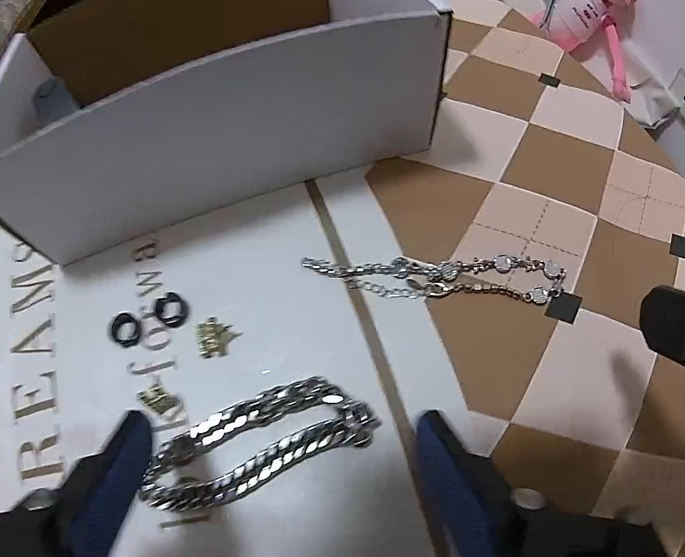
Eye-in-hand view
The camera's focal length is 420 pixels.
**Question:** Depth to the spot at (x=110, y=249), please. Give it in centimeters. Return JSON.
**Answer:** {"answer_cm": 15.8}

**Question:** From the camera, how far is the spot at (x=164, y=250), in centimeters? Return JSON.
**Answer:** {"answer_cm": 15.7}

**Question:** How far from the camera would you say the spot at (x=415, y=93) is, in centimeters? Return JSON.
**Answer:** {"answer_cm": 14.3}

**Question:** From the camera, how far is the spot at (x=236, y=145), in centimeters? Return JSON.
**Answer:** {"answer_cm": 13.8}

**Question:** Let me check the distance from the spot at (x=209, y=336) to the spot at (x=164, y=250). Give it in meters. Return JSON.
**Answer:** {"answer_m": 0.044}

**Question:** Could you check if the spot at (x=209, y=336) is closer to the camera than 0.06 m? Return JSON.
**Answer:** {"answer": false}

